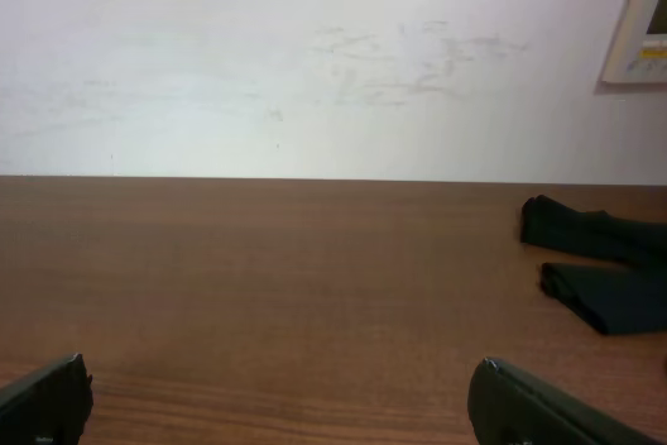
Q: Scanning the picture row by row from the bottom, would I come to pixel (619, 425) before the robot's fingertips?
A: yes
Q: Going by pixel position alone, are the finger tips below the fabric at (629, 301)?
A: yes
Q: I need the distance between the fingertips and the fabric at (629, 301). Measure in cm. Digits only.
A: 40.3
